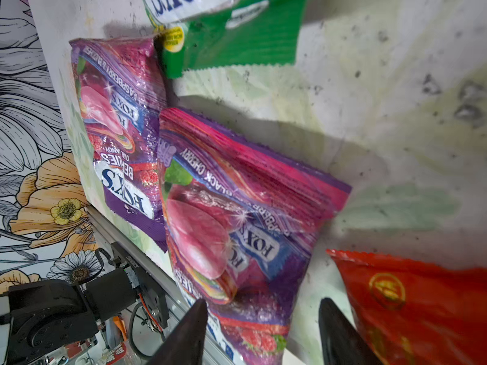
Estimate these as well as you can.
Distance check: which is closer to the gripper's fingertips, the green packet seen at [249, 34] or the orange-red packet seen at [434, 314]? the orange-red packet
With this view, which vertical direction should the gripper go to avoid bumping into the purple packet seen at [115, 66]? down
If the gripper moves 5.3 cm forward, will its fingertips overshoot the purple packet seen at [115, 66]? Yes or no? no
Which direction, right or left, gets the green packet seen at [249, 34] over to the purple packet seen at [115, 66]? left
